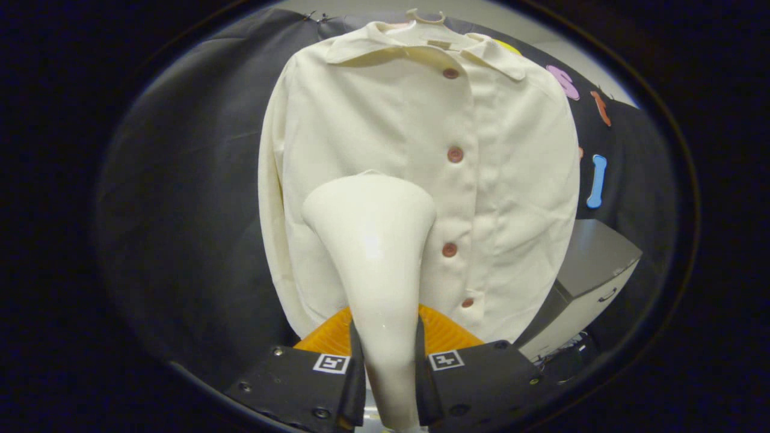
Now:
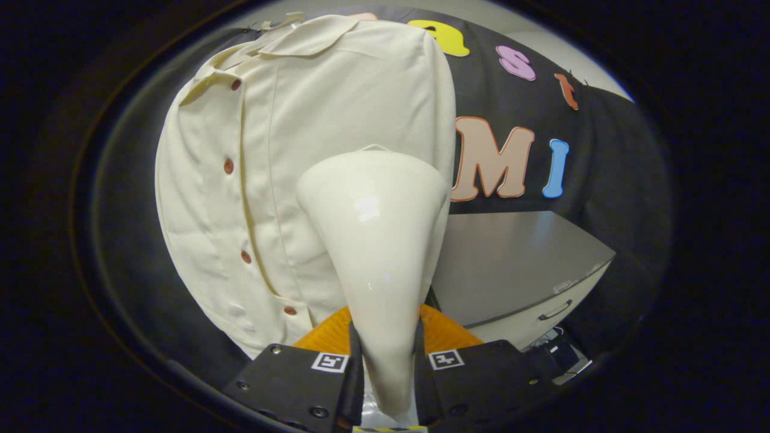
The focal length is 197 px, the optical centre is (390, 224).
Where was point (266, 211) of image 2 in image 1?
[492, 204]
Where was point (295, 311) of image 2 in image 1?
[476, 301]
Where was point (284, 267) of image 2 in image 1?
[492, 256]
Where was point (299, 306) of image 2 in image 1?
[483, 295]
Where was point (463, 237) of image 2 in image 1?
hidden
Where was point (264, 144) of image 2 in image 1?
[499, 144]
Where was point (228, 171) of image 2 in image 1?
[454, 158]
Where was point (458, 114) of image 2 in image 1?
hidden
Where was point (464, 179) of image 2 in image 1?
hidden
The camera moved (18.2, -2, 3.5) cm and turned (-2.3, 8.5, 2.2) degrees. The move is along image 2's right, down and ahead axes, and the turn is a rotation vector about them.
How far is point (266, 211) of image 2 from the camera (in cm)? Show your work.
Match in image 1: (492, 204)
Lens distortion: too large to triangulate
Depth by eye ~ 15.0 cm
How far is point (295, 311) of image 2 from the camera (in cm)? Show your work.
Match in image 1: (476, 301)
Lens distortion: too large to triangulate
Depth by eye ~ 18.3 cm
